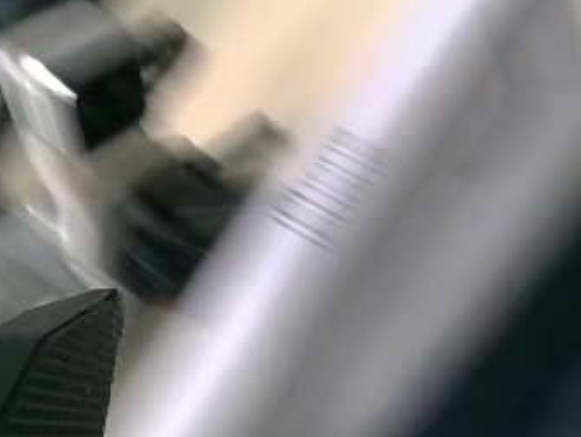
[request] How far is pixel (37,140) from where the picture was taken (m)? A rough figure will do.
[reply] Around 0.26 m
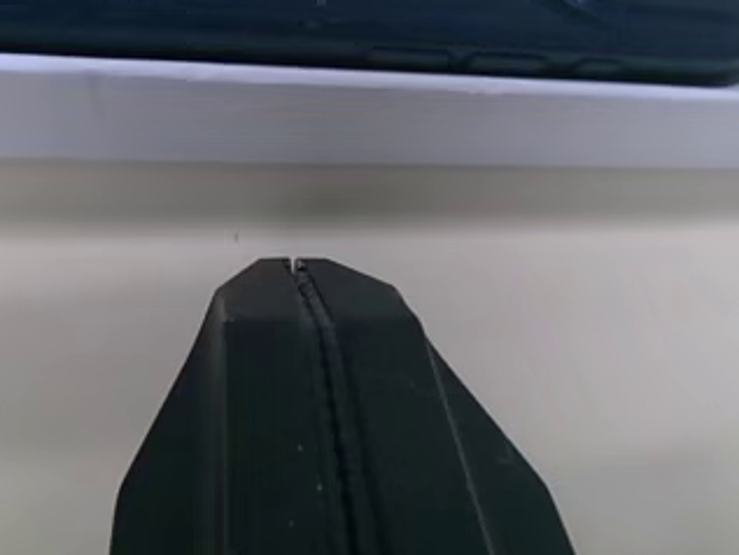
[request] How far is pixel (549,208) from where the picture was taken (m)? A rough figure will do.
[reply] Around 0.14 m
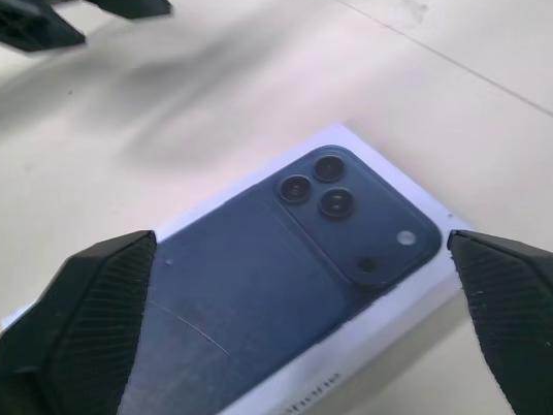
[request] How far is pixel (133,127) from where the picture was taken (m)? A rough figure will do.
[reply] Around 0.27 m
